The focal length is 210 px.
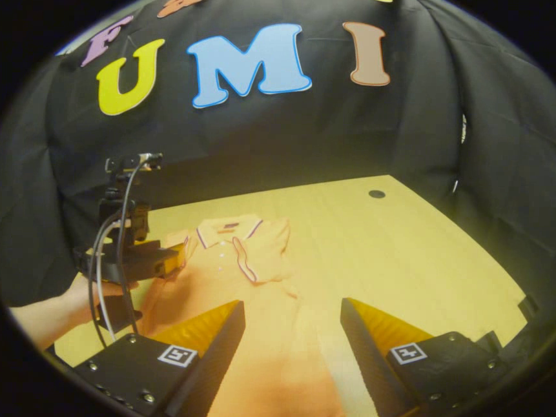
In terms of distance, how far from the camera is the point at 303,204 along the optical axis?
24.07 inches

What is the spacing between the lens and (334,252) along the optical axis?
1.369ft

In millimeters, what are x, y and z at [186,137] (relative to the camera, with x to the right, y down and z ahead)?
(-287, -254, 565)

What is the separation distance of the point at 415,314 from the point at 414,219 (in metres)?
0.315

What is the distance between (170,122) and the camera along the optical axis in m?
0.530

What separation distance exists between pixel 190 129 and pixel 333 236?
54.2 cm

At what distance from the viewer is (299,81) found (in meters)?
0.486

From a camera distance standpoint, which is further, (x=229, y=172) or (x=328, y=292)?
(x=229, y=172)

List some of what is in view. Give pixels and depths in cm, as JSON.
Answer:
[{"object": "shirt", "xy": [266, 354], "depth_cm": 23.5}, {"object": "table", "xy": [407, 257], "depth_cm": 36.3}]

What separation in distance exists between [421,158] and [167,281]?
0.902 meters

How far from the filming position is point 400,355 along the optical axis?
0.054m

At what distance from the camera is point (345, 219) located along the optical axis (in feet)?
1.704

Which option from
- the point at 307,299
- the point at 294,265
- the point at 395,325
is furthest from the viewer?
the point at 294,265

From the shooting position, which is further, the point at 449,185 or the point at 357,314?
the point at 449,185

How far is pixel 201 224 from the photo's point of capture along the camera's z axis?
546 millimetres

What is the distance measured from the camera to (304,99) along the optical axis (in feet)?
1.730

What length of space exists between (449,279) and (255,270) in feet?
1.305

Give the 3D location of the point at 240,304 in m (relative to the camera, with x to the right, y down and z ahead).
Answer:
(-0.030, 0.084, 0.142)
